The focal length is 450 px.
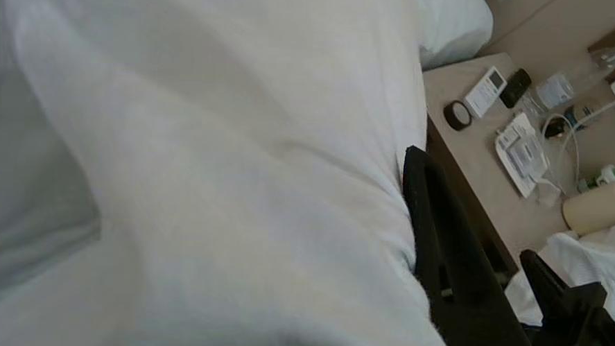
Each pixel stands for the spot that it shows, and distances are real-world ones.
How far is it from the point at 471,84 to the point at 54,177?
695 millimetres

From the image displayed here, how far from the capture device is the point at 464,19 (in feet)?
2.681

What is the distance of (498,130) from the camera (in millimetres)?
825

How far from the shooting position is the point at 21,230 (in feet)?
1.512

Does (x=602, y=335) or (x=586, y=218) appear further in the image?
(x=586, y=218)

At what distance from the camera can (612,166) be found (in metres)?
0.885

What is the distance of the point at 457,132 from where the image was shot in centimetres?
75.3

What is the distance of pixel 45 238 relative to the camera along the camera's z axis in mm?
490

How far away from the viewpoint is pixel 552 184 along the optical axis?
841 millimetres

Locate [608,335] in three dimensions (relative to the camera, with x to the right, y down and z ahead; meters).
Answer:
(0.280, 0.152, 0.384)

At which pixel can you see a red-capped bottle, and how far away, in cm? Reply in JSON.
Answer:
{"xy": [610, 203], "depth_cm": 75.4}

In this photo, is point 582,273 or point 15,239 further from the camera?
point 582,273

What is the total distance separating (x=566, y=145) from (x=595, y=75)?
157mm

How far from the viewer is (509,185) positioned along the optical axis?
2.519 feet

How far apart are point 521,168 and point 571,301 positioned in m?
0.429

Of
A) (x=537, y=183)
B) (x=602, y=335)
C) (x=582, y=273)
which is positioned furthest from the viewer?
(x=537, y=183)

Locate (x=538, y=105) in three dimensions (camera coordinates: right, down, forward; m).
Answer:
(0.500, -0.146, 0.929)

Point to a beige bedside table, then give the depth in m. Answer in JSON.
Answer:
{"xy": [475, 159], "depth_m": 0.747}

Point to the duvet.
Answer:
[225,173]

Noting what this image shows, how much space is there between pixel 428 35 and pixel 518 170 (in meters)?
0.292
